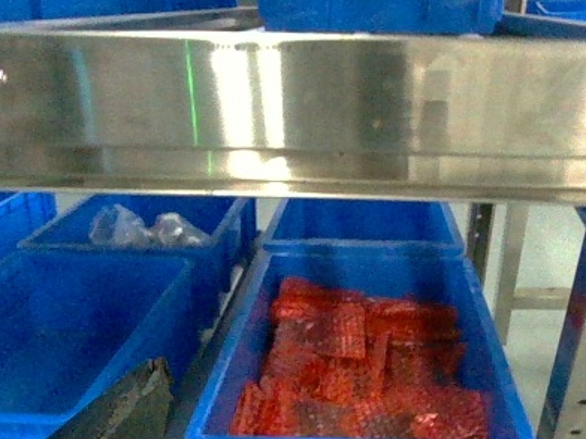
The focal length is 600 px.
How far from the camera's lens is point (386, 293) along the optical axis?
1005 mm

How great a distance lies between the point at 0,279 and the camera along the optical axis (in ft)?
3.33

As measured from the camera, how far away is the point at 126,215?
1276mm

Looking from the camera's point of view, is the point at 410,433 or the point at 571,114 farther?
the point at 410,433

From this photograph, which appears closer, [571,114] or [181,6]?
[571,114]

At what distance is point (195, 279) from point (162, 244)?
0.33 metres

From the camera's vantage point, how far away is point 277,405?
2.367 feet

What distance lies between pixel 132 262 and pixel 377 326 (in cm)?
42.0

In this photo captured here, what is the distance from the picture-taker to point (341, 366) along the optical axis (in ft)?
2.78

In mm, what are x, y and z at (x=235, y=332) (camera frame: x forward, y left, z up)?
(779, 73, -146)

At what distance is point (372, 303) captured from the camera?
37.23 inches

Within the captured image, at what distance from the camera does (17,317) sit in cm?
106.0

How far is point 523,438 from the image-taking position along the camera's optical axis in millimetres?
577

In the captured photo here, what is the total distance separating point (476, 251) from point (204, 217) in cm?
66.1

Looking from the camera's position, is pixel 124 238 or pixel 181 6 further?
pixel 124 238

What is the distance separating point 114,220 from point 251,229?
0.951 feet

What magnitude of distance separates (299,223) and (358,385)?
0.56m

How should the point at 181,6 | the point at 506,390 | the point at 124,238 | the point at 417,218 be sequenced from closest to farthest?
the point at 506,390 < the point at 181,6 < the point at 124,238 < the point at 417,218

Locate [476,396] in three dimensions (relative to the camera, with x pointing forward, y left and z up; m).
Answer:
(0.754, -0.238, -0.231)

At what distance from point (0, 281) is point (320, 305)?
51.9cm

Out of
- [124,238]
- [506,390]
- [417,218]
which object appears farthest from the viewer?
[417,218]

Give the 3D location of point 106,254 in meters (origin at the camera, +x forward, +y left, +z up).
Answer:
(1.030, 0.307, -0.060)

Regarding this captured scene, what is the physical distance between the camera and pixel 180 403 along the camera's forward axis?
0.88m
